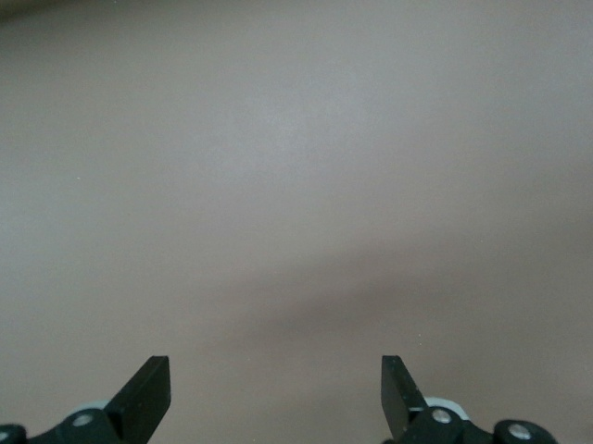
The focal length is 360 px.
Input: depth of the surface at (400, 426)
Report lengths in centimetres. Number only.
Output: 12.4
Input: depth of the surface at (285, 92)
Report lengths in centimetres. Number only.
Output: 55.0
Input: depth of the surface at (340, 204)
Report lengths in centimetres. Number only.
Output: 56.8
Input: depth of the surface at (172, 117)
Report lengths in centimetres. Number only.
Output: 56.0
